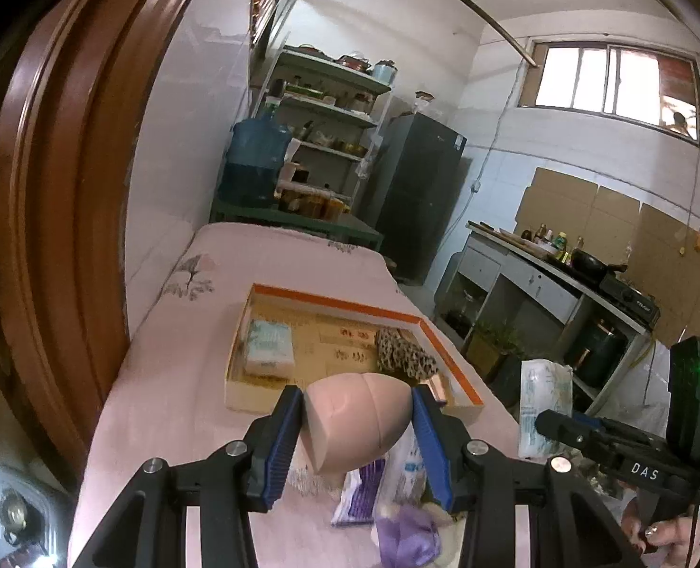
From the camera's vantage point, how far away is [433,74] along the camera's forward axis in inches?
92.19

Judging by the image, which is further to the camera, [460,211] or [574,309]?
[460,211]

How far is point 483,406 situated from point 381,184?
227.8cm

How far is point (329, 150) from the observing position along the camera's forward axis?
2.145 m

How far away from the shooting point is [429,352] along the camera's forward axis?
451 mm

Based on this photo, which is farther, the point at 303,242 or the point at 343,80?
the point at 343,80

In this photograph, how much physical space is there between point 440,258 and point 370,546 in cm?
268.1

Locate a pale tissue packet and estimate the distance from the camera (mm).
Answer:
[268,348], 298 mm

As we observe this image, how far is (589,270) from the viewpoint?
101.3 cm

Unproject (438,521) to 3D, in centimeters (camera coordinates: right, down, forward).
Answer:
(6.7, 17.7, 15.8)

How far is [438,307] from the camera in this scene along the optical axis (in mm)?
1885

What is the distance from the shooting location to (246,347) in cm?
29.5

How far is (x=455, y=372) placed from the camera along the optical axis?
1.250 feet

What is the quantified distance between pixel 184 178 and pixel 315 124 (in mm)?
2087

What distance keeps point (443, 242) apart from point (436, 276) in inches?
13.00

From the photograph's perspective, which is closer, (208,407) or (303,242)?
(208,407)

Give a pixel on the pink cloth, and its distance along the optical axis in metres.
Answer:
(181, 398), 0.230 metres

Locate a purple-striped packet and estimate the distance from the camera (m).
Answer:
(358, 495), 0.165 m

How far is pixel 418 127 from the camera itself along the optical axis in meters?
2.081

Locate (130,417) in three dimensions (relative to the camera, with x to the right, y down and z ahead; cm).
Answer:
(-20.0, 11.2, 18.5)
